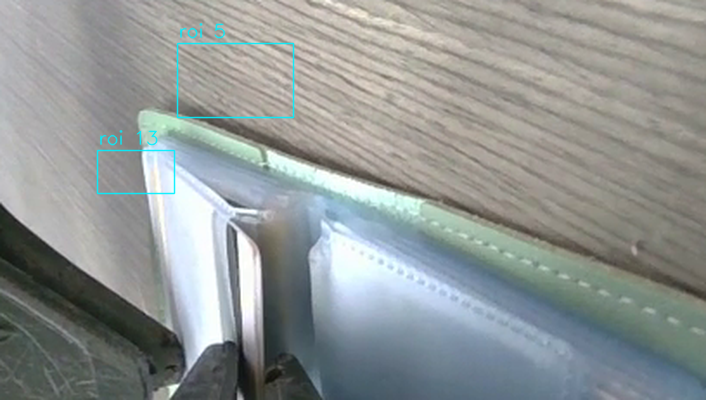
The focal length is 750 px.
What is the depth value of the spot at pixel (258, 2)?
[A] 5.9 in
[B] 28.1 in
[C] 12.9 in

A

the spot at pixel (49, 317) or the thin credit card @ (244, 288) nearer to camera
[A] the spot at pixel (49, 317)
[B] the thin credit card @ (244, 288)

B

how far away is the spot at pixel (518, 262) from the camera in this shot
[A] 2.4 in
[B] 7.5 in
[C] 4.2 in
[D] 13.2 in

C

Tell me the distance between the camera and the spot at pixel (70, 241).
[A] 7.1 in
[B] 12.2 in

B

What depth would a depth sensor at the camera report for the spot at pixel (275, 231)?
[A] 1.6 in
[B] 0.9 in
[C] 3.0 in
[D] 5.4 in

D

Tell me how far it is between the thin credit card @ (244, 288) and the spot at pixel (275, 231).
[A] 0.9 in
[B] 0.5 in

B

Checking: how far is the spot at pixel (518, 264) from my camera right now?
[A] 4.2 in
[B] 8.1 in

A

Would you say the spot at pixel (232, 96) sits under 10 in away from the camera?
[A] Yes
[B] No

A

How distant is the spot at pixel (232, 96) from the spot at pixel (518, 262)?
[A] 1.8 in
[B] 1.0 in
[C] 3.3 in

C

